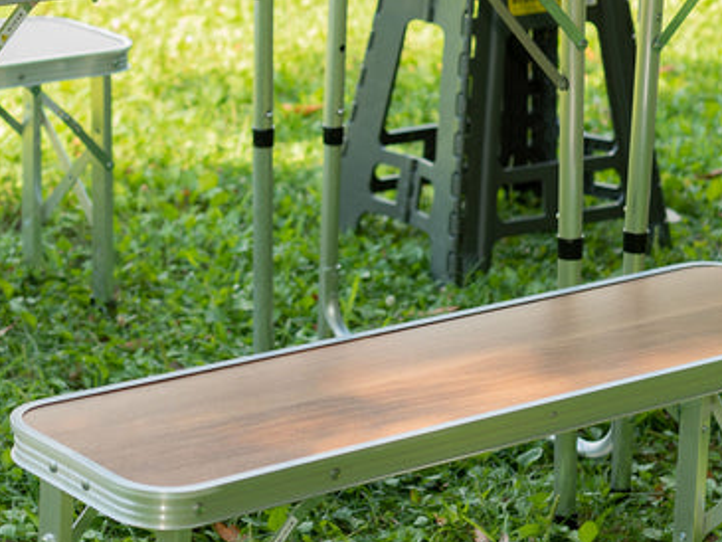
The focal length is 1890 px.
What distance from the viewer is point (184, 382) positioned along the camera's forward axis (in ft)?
8.12

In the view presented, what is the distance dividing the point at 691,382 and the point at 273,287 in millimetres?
1572

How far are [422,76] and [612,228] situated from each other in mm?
1301

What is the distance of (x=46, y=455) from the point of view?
7.43ft

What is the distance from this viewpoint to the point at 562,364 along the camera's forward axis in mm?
2622

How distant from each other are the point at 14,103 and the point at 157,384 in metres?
3.07

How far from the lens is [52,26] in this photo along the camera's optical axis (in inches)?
159

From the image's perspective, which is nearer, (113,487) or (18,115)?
(113,487)

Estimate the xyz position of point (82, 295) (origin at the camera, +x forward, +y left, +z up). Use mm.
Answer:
(4142, 614, -56)

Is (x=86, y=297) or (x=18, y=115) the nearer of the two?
(x=86, y=297)

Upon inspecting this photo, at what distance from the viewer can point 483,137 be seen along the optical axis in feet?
14.3

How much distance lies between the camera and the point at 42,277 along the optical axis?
4.24 metres

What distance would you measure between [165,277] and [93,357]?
1.58 feet

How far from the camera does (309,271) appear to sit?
4358 mm

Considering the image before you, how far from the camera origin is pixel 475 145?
437 centimetres

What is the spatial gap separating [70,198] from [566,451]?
1927mm

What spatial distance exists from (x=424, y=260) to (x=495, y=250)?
0.19 m

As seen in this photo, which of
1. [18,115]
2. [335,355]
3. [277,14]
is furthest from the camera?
[277,14]

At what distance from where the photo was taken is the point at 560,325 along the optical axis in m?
2.79

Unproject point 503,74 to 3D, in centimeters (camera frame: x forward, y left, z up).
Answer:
(438, -33, 45)

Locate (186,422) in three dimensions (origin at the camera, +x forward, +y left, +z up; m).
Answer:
(2.35, 0.22, -0.19)

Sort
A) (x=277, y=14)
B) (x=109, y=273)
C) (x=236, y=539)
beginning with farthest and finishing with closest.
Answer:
(x=277, y=14), (x=109, y=273), (x=236, y=539)

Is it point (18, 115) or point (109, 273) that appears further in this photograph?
point (18, 115)
